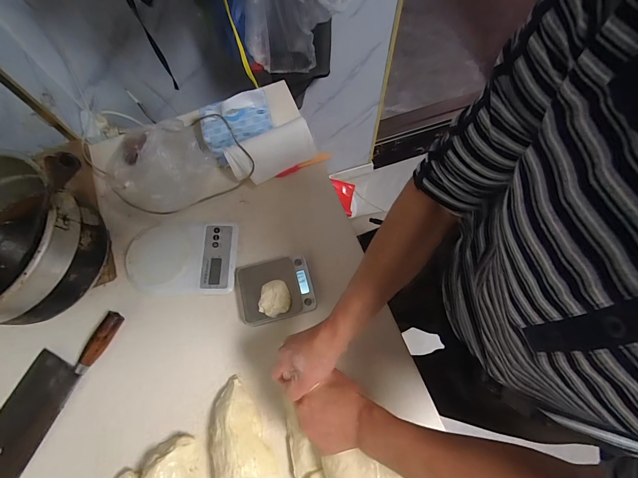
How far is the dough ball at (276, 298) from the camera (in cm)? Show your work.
Edges: (275, 279), (275, 317)
True size: about 6.5 cm
Size in the image = 317 - 279 = 38 px
Focal length: about 320 px
Distance = focal length * true size / size in the image = 320 * 6.5 / 38 = 54.7 cm
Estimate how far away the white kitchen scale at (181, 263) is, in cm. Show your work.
Edges: (125, 257), (236, 257)
True size: about 21.5 cm
Size in the image = 236 - 125 = 111 px
Distance = focal length * true size / size in the image = 320 * 21.5 / 111 = 62.0 cm
